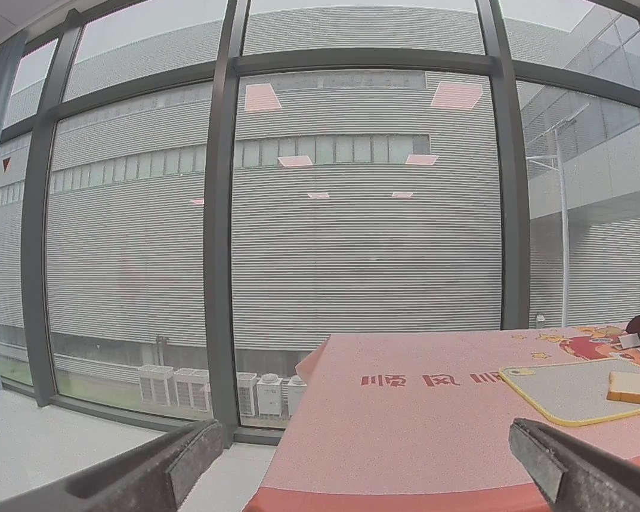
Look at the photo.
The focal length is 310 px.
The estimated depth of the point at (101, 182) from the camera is 169.4 cm.
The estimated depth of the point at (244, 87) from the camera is 162.0 cm.
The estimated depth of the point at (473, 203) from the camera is 144.6 cm.
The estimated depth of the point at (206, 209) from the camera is 148.0 cm.
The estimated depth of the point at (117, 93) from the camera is 164.6 cm.
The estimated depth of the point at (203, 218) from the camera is 148.1 cm.
